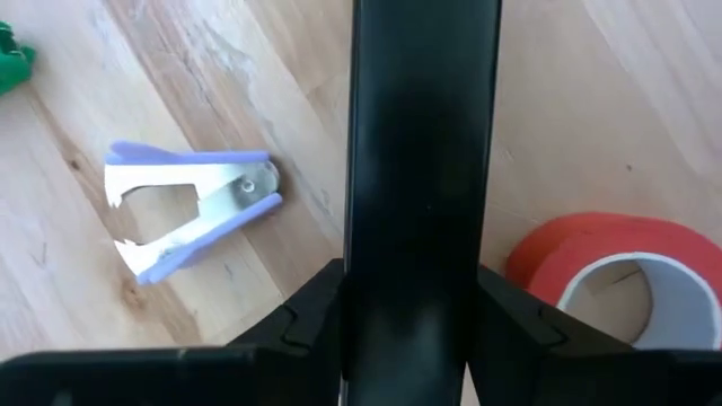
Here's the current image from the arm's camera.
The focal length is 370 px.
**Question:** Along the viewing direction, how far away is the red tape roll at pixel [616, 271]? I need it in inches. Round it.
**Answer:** 5 inches

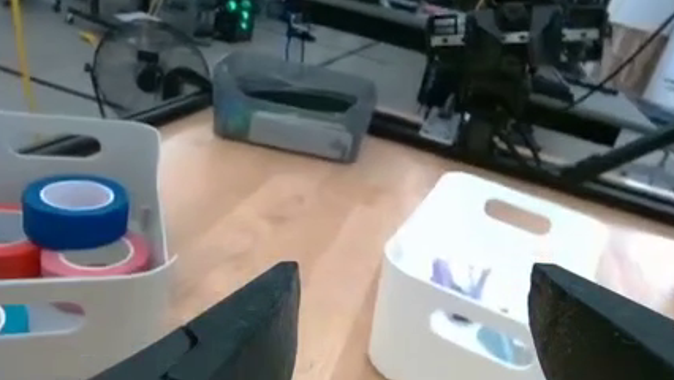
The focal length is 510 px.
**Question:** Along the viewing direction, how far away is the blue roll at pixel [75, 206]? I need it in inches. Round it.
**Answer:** 13 inches

